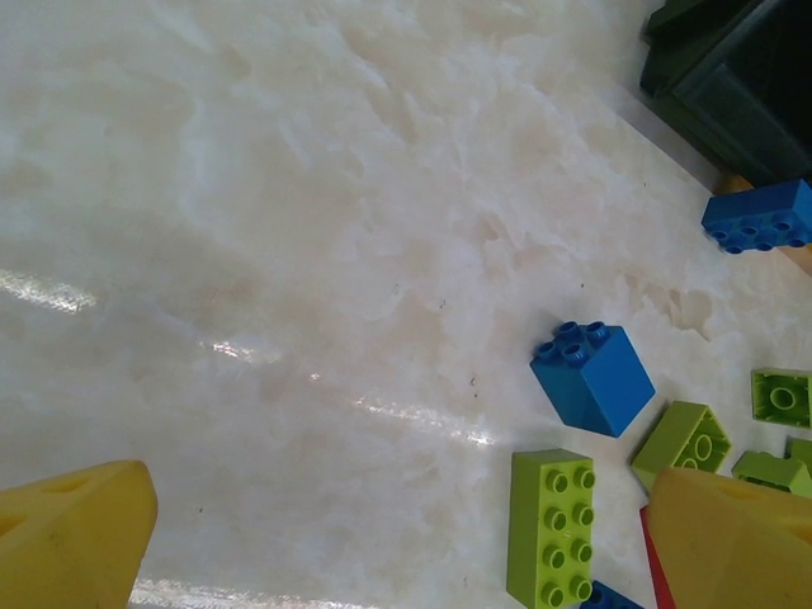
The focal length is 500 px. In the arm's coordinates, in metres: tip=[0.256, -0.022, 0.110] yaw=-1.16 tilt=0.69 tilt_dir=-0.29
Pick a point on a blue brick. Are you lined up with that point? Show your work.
Blue brick: pixel (590, 373)
Going straight down, the gripper lands at: (273, 415)
Error right in the picture ≈ 0.125 m
Error up in the picture ≈ 0.013 m
Picture right, in the arm's axes = (cos(yaw), sin(yaw)) = (cos(-1.16), sin(-1.16)) = (0.399, -0.917)
Picture up, in the arm's axes = (-sin(yaw), cos(yaw)) = (0.917, 0.399)
Move = error right × picture right + error up × picture up = 0.125 × (0.399, -0.917) + 0.013 × (0.917, 0.399) = (0.062, -0.109) m
Goal = tip + move = (0.256, -0.022) + (0.062, -0.109) = (0.318, -0.131) m
Length of the move = √(0.062² + (-0.109)²) = 0.125 m
Lined up (within 0.02 m)? 0.125 ≥ 0.02, so no
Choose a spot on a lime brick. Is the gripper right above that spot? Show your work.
Lime brick: pixel (551, 481)
Going straight down, the gripper lands at: (273, 415)
Error right in the picture ≈ 0.113 m
Error up in the picture ≈ -0.033 m
Picture right, in the arm's axes = (cos(yaw), sin(yaw)) = (cos(-1.16), sin(-1.16)) = (0.399, -0.917)
Picture up, in the arm's axes = (-sin(yaw), cos(yaw)) = (0.917, 0.399)
Move = error right × picture right + error up × picture up = 0.113 × (0.399, -0.917) + (-0.033) × (0.917, 0.399) = (0.015, -0.117) m
Goal = tip + move = (0.256, -0.022) + (0.015, -0.117) = (0.271, -0.139) m
Length of the move = √(0.015² + (-0.117)²) = 0.118 m
Lined up (within 0.02 m)? 0.118 ≥ 0.02, so no
